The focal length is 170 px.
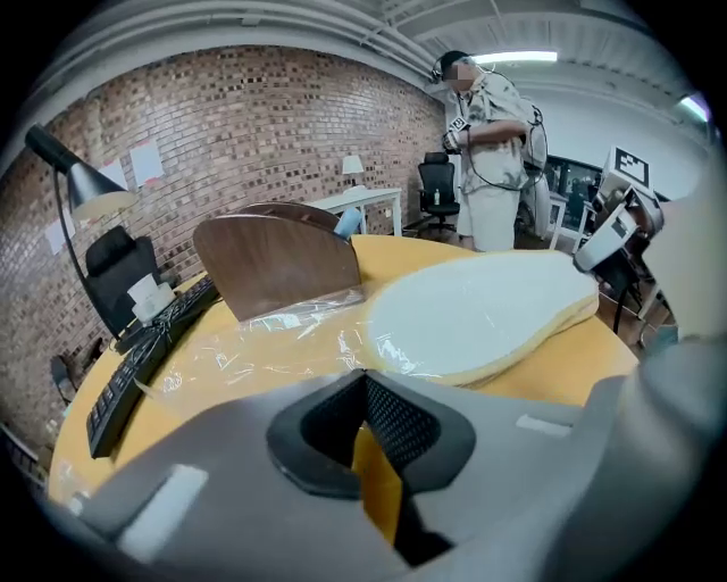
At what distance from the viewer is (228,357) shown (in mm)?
143

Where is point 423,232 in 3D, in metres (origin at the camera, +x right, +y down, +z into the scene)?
(0.956, -0.856, 2.464)

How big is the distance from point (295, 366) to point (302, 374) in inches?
0.41

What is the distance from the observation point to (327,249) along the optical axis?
15.0 cm

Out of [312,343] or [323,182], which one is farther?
[323,182]

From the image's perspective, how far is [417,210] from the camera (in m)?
2.705

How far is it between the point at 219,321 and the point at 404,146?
289.4cm

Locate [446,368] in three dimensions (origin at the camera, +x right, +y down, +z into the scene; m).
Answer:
(0.060, 0.056, 0.105)

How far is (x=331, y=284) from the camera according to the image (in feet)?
0.558

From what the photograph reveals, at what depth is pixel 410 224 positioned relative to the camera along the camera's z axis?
8.839 feet

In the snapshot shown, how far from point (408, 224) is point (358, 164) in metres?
1.440

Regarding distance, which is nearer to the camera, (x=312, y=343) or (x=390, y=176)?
(x=312, y=343)

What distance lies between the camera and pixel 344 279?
0.169 meters

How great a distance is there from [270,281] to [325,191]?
5.593ft

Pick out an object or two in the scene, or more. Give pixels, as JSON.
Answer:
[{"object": "clear plastic bag", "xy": [262, 348]}]

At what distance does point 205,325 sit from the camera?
0.651ft

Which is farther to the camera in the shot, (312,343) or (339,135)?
(339,135)

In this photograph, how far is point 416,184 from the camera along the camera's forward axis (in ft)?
8.080
